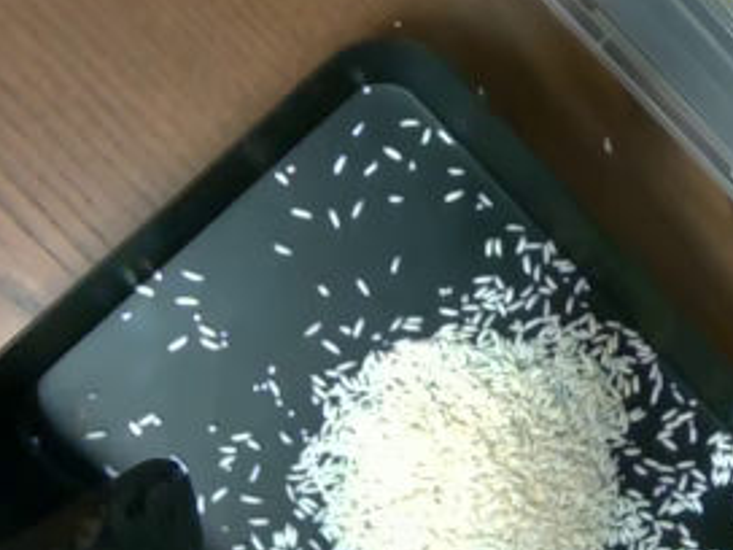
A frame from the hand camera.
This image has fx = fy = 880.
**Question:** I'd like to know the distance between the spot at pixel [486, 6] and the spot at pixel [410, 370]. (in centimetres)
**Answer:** The segment joining the spot at pixel [486, 6] and the spot at pixel [410, 370] has a length of 13.2cm.

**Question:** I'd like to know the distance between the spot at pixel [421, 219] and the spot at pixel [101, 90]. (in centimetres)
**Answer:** The segment joining the spot at pixel [421, 219] and the spot at pixel [101, 90] has a length of 11.3cm.

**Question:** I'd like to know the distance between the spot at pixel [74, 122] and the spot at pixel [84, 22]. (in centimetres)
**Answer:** The segment joining the spot at pixel [74, 122] and the spot at pixel [84, 22] has a length of 3.3cm.

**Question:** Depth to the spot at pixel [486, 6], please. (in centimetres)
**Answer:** From the lens, the spot at pixel [486, 6] is about 30.7cm away.

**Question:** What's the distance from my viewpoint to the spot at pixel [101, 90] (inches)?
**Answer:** The spot at pixel [101, 90] is at a depth of 12.1in.

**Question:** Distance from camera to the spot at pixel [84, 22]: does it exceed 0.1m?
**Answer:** Yep

